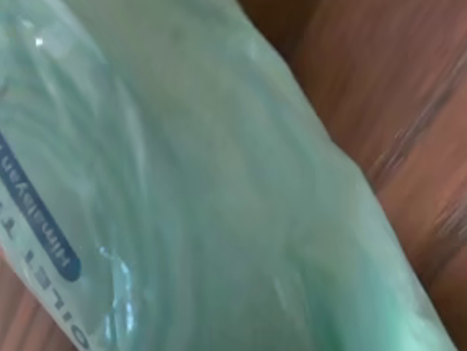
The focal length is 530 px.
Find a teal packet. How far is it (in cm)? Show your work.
Location: (80, 84)
Opposite edges: (74, 340), (334, 145)
Span in the image = √((334 − 74)² + (340 − 145)²) = 325 px
Actual span ≈ 5.1 cm
Depth = focal length × actual span ÷ span in the image = 530 × 5.1 ÷ 325 = 8.3 cm
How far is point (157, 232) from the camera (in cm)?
7.8
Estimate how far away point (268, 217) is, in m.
0.076
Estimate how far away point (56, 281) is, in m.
0.085
